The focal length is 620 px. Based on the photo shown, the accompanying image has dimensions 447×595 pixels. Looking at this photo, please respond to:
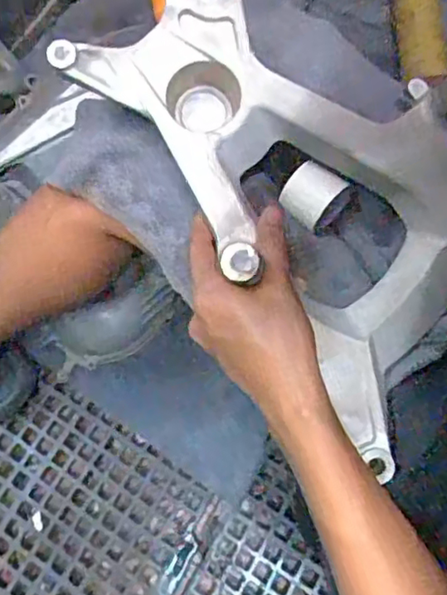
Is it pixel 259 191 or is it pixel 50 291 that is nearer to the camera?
pixel 259 191

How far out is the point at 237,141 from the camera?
1.407 ft

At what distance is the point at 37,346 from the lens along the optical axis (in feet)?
2.654

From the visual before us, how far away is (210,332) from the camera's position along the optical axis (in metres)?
0.396

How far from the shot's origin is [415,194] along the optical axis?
437 millimetres

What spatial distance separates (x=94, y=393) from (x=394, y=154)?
0.533 meters

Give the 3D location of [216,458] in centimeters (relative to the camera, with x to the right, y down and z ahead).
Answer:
(-1.0, 20.3, 80.1)

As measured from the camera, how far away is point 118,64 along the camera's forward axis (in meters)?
0.430

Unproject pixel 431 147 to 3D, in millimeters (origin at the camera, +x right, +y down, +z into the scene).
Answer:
(145, -104, 426)

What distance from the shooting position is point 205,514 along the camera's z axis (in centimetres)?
78.5

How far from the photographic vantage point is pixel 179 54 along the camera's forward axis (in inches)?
16.92

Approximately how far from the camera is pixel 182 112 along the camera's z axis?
0.477 metres

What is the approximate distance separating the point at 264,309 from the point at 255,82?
0.541 ft

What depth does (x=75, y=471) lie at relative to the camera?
2.646ft

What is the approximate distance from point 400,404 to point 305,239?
0.139 metres

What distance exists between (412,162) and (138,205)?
0.206 metres

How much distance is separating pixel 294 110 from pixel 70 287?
11.17 inches

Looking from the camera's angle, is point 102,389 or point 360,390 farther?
point 102,389

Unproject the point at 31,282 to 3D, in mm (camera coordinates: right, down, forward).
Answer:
(-184, -14, 591)

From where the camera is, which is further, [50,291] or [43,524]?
[43,524]

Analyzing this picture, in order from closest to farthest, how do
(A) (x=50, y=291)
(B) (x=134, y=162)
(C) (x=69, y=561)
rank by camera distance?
(B) (x=134, y=162) → (A) (x=50, y=291) → (C) (x=69, y=561)

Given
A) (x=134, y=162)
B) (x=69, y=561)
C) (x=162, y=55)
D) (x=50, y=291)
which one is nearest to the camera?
(x=162, y=55)

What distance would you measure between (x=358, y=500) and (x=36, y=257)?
0.361 meters
